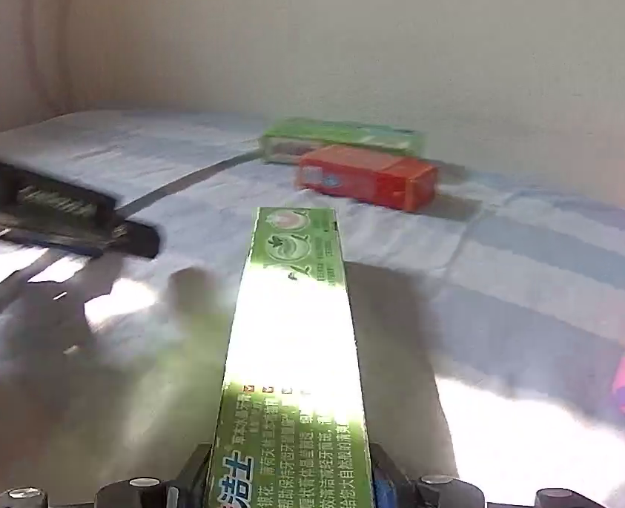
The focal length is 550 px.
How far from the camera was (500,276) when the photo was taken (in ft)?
0.92

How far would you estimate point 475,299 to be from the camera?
10.15 inches

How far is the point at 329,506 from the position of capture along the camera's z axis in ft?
0.34

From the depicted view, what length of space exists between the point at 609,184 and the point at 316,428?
1.346 ft

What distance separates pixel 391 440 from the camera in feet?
0.56

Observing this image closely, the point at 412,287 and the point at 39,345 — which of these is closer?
the point at 39,345

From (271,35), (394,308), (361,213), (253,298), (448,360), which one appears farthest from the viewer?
(271,35)

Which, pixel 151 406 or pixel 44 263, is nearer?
pixel 151 406

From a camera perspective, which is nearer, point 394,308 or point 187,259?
point 394,308

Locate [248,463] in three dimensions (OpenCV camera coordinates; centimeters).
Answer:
(-1.4, 4.5, 11.2)

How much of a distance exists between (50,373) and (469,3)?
43.7cm

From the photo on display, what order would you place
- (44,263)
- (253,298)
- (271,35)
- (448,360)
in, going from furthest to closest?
(271,35)
(44,263)
(448,360)
(253,298)

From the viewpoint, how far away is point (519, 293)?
26.5 cm

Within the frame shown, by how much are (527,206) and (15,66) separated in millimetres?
764

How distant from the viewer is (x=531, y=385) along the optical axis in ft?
0.65

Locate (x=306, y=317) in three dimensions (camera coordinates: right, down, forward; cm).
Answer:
(-0.2, 1.9, 16.4)

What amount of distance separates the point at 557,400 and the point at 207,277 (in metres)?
0.17

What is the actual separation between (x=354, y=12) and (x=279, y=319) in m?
0.43

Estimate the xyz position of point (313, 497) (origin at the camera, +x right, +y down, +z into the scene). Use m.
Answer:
(0.000, 0.049, 0.104)

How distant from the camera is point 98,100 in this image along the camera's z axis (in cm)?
76.2

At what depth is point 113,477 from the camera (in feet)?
0.50

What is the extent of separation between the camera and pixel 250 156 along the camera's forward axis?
0.47 meters

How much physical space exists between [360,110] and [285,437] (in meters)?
0.47
